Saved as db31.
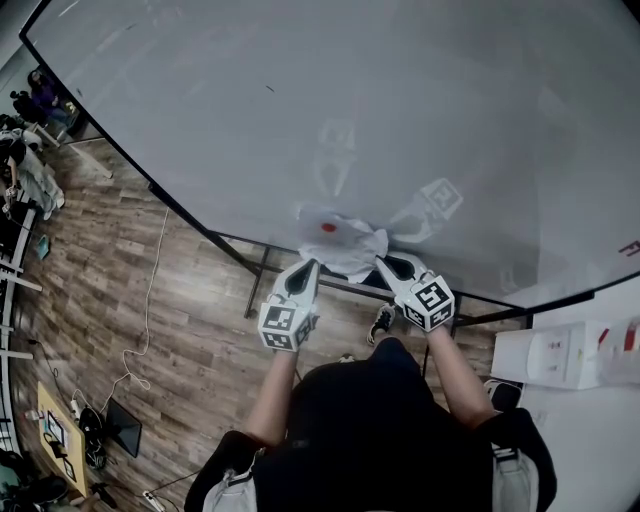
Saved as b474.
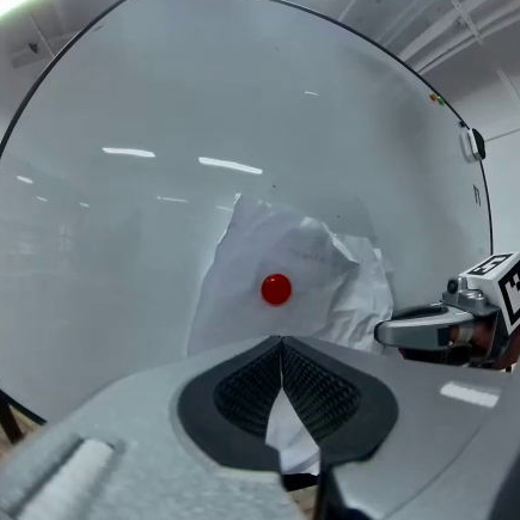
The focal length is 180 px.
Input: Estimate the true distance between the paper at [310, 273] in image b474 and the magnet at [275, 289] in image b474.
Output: About 4.1cm
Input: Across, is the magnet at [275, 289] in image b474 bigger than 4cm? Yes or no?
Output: No
